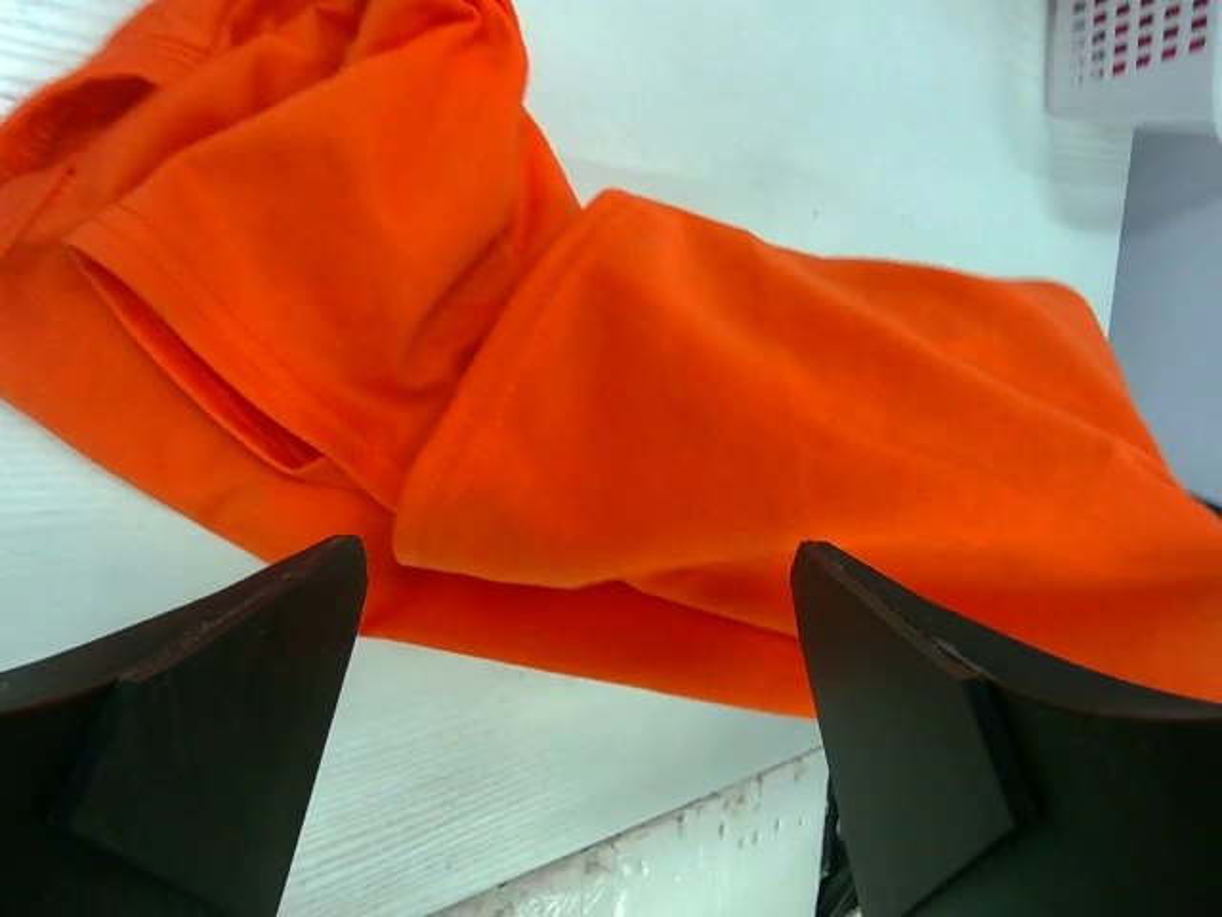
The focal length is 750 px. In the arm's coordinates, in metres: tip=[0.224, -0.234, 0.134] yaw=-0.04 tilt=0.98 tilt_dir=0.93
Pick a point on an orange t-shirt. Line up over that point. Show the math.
Orange t-shirt: pixel (316, 295)
Spot straight below the gripper: (423, 507)
Gap right in the image ~ -0.018 m
Gap up in the image ~ 0.057 m
Image right, in the arm's axes = (cos(yaw), sin(yaw)) = (cos(-0.04), sin(-0.04)) = (0.999, -0.040)
Image up, in the arm's axes = (-sin(yaw), cos(yaw)) = (0.040, 0.999)
Move = gap right * image right + gap up * image up = -0.018 * (0.999, -0.040) + 0.057 * (0.040, 0.999) = (-0.016, 0.058) m
Goal = tip + move = (0.224, -0.234) + (-0.016, 0.058) = (0.208, -0.176) m
Length of the move = sqrt((-0.016)**2 + 0.058**2) = 0.060 m
Lined up before the move (within 0.02 m)? 0.060 >= 0.02, so no
